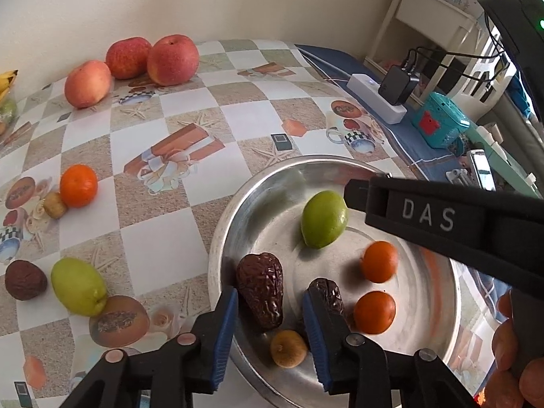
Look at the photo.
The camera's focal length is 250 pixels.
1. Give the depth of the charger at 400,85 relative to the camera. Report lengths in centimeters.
29.5 centimeters
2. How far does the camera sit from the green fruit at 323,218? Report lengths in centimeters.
18.7 centimeters
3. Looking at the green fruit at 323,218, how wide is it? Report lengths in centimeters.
3.8 centimeters
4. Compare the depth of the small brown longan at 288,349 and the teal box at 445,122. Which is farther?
the teal box
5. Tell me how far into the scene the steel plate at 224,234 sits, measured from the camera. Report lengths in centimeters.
16.3 centimeters
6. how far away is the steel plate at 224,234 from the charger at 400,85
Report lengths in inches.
13.9 inches
